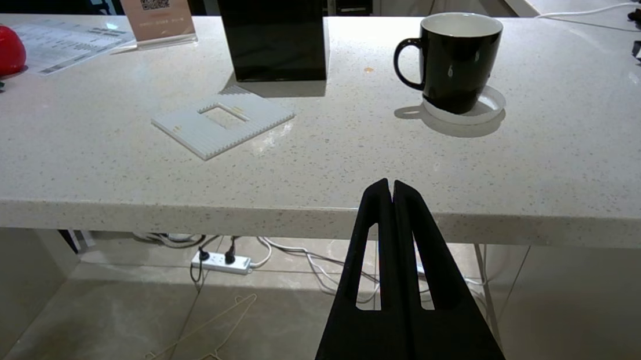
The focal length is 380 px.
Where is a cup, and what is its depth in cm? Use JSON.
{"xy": [457, 42], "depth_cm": 40.4}
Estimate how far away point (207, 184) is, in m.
0.37
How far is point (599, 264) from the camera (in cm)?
59.8
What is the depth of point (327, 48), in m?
0.55
